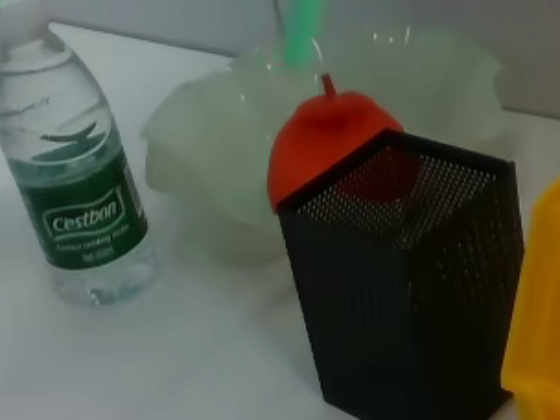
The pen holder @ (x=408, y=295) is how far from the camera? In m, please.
About 0.425 meters.
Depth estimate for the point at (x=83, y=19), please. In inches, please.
About 39.4 inches.
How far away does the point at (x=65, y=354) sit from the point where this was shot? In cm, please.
About 59.5 centimeters.
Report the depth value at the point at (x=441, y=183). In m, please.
About 0.485 meters.
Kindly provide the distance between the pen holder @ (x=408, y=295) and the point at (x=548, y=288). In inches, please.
About 2.1 inches.
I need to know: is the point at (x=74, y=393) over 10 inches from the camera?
Yes.
